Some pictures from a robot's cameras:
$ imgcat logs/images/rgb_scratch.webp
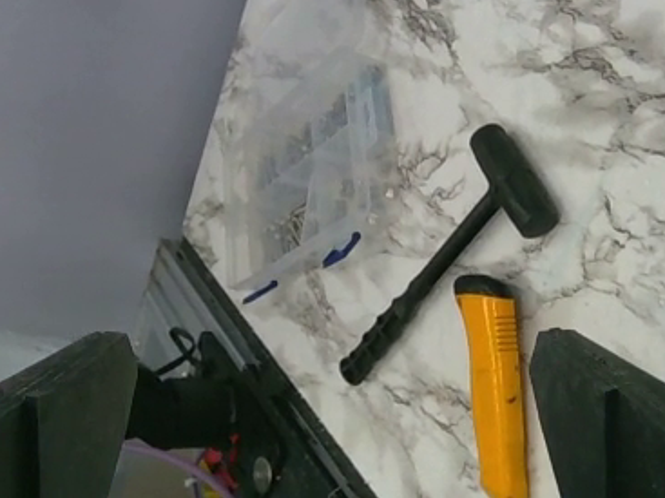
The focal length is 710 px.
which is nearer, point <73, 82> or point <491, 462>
point <491, 462>
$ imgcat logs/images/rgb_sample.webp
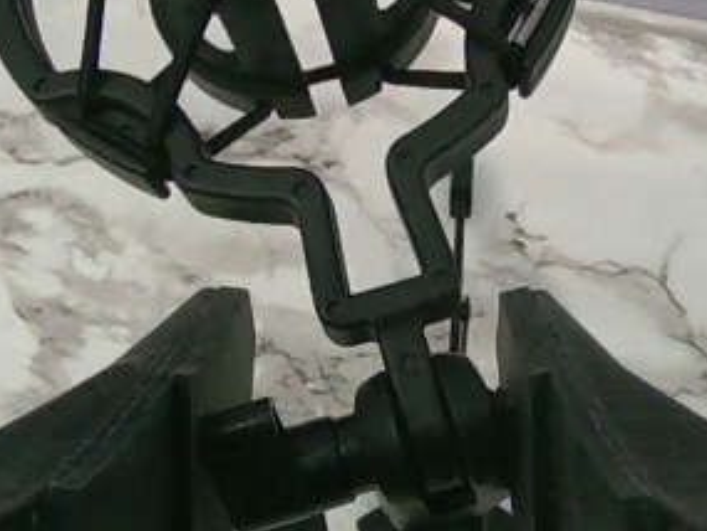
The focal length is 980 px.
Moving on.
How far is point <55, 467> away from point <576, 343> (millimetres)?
~59mm
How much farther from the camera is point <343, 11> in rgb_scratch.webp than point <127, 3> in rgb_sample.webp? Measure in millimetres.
211mm
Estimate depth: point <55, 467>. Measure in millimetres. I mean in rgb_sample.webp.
~85mm
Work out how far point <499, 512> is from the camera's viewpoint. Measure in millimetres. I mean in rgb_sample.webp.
~134mm
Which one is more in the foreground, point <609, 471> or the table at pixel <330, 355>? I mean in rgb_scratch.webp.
point <609, 471>
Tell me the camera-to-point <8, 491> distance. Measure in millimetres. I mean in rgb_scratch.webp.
~97mm
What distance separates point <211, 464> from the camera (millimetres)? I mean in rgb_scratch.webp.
~669mm
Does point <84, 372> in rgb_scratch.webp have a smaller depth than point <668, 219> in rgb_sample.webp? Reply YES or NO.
YES
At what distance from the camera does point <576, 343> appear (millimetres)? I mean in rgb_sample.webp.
~114mm
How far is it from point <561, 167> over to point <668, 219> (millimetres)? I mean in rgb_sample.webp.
~40mm
